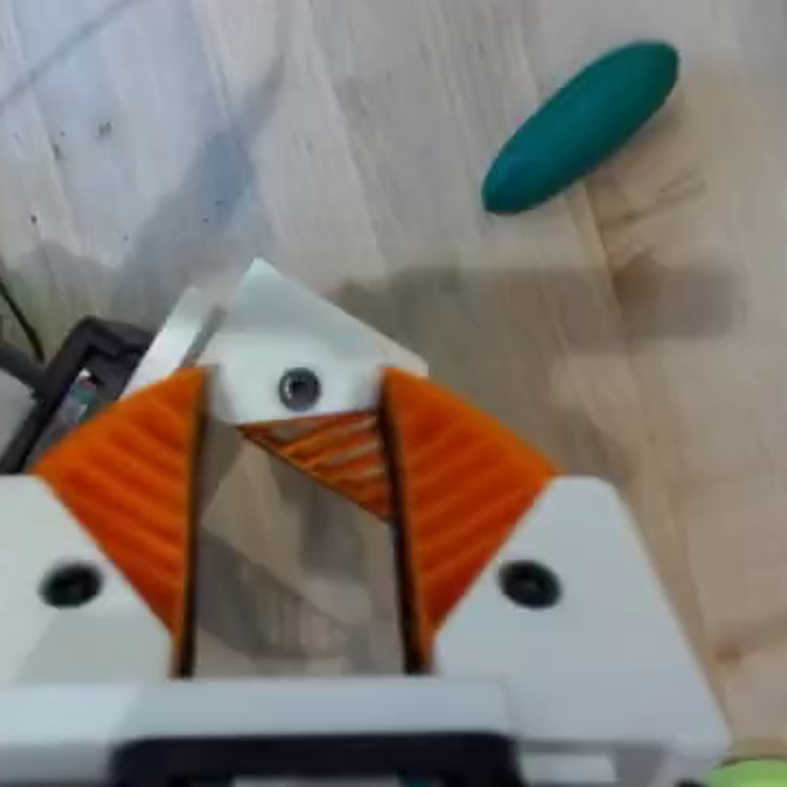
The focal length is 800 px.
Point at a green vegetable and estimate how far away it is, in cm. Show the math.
Position in the image: (604, 106)
Edges: (553, 97), (606, 159)
Apparent size = sqrt((606 - 553)^2 + (159 - 97)^2) = 82 px
True size ≈ 3.3 cm
Depth = focal length * true size / apparent size = 800 * 3.3 / 82 = 32.2 cm
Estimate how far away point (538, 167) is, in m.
0.327
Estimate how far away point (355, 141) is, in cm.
36.5
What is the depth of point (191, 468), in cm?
14.2
